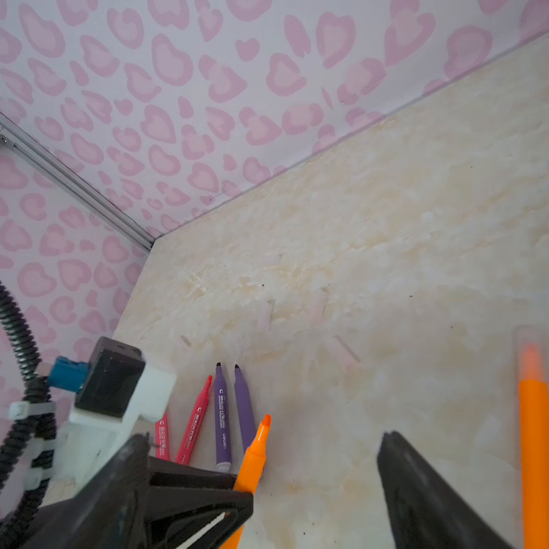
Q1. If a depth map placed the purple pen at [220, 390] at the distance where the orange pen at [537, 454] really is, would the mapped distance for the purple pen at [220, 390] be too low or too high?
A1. Too low

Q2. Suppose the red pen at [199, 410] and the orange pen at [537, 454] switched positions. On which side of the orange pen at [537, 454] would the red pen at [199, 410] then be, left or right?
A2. Right

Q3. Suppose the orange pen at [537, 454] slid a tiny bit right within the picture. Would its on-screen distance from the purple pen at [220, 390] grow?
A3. Yes

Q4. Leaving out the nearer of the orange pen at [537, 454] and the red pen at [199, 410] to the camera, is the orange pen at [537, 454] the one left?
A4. No

